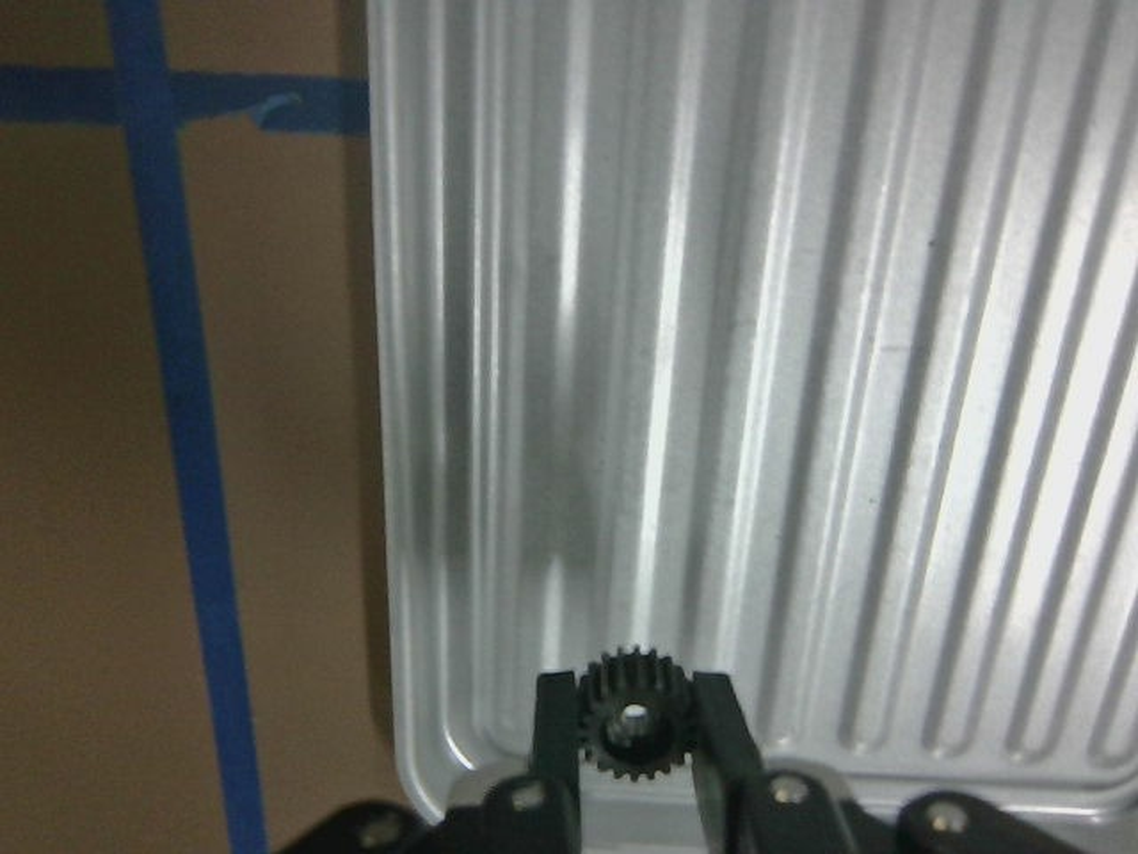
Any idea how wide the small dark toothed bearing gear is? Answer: 0.019 meters
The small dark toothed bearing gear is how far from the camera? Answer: 0.145 meters
